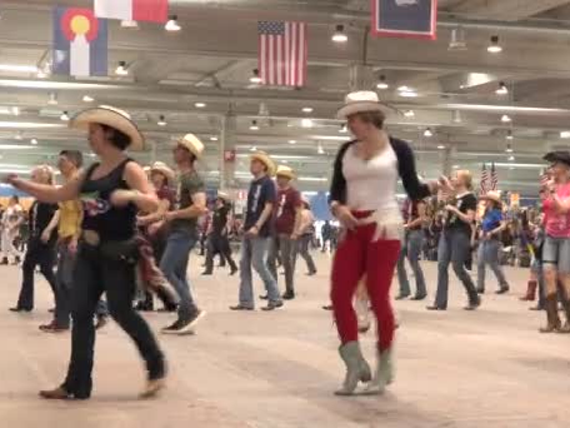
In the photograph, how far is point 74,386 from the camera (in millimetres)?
5673

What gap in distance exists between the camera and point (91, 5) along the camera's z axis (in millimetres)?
16833

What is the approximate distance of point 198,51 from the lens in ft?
68.2

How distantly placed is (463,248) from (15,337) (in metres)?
5.36

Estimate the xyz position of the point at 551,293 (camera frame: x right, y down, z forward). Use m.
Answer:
(2.43, 0.72, 9.82)

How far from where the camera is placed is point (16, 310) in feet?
37.7

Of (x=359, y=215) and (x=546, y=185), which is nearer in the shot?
(x=359, y=215)

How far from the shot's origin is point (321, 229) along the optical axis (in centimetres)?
4833

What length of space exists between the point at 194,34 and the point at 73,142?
2458cm

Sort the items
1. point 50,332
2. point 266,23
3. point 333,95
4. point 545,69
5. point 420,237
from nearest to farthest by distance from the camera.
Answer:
point 50,332, point 420,237, point 266,23, point 545,69, point 333,95

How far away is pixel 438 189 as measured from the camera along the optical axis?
261 inches

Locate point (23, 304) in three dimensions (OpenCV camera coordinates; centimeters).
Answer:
(-279, 96, 1153)

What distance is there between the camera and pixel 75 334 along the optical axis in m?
5.65

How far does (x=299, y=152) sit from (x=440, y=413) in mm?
43105

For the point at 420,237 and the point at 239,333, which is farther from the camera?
the point at 420,237

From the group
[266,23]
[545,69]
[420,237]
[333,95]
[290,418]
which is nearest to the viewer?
[290,418]

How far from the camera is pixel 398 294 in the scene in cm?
1451

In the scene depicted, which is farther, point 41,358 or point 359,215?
point 41,358

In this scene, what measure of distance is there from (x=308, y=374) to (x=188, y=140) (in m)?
2.88

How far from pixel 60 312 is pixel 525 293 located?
8263 millimetres

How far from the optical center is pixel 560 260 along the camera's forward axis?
383 inches

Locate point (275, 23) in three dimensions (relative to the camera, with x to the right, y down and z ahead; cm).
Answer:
(-15, -309, 1753)

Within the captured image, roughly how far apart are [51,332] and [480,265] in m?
8.33
